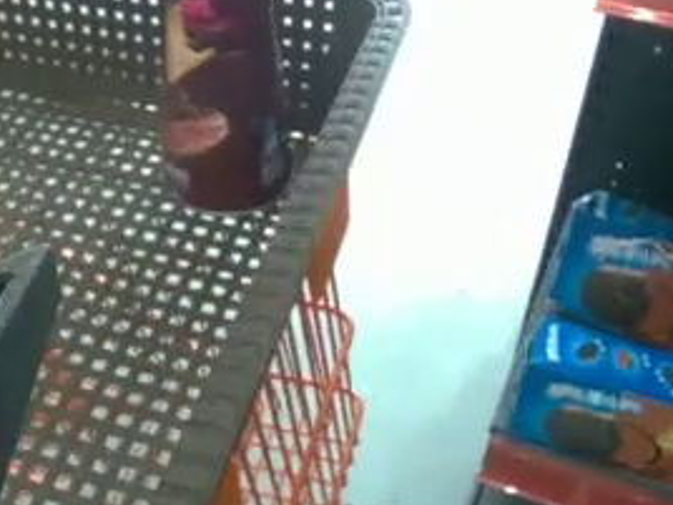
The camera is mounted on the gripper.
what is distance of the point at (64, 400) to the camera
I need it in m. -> Looks like 0.311 m.
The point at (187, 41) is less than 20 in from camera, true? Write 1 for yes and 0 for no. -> 1
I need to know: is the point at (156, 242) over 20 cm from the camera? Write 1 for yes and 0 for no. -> 1
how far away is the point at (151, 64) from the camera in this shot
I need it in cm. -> About 40.8 cm from the camera.
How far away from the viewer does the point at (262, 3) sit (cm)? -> Maybe 29.8 cm.
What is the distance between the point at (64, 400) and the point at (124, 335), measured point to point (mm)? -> Close to 35 mm.
